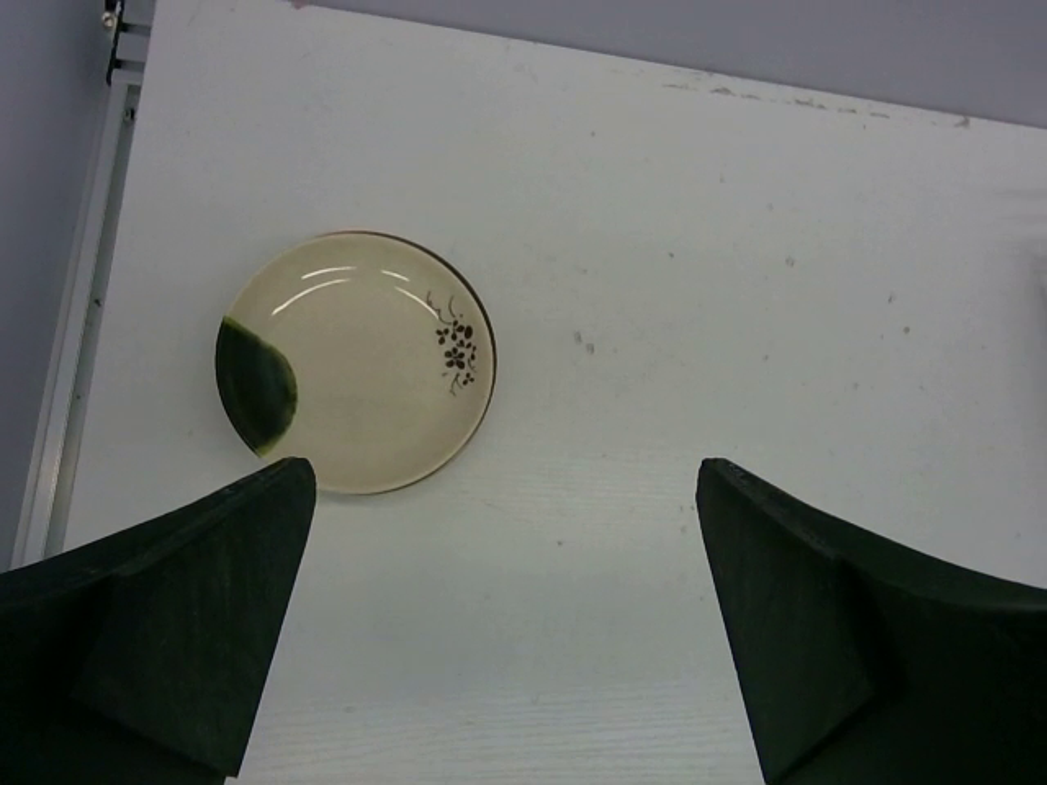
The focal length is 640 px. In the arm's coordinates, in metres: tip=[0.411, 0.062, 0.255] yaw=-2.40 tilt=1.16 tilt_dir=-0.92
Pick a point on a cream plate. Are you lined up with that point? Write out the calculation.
Cream plate: at (352, 352)
Going straight down, the gripper lands at: (435, 536)
Offset right in the image ≈ -0.054 m
Offset up in the image ≈ 0.104 m
Image right, in the arm's axes = (cos(yaw), sin(yaw)) = (cos(-2.40), sin(-2.40)) = (-0.737, -0.675)
Image up, in the arm's axes = (-sin(yaw), cos(yaw)) = (0.675, -0.737)
Move = offset right × image right + offset up × image up = -0.054 × (-0.737, -0.675) + 0.104 × (0.675, -0.737) = (0.110, -0.040) m
Goal = tip + move = (0.411, 0.062) + (0.110, -0.040) = (0.521, 0.022) m
Distance to move = √(0.110² + (-0.040)²) = 0.117 m
Lined up (within 0.02 m)? 0.117 ≥ 0.02, so no
